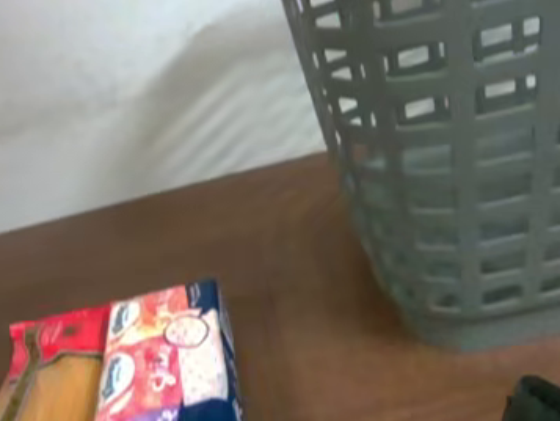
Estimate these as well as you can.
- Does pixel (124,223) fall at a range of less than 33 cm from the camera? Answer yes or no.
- no
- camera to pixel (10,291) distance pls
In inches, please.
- 20.0 in
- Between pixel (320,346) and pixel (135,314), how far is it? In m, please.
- 0.125 m
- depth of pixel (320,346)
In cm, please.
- 34.5 cm
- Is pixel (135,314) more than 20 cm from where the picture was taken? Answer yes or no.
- yes
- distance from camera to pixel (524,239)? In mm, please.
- 255 mm
